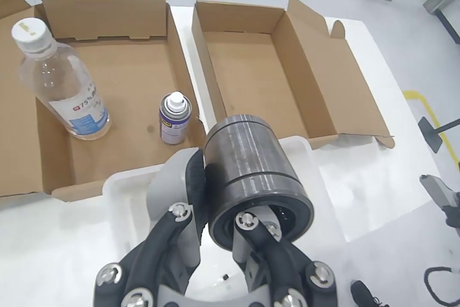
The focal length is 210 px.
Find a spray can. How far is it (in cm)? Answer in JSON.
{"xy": [175, 119], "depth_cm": 28.0}
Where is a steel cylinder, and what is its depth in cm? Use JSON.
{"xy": [252, 171], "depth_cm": 10.4}
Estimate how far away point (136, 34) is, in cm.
39.3
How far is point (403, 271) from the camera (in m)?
1.301
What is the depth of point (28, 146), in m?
0.250
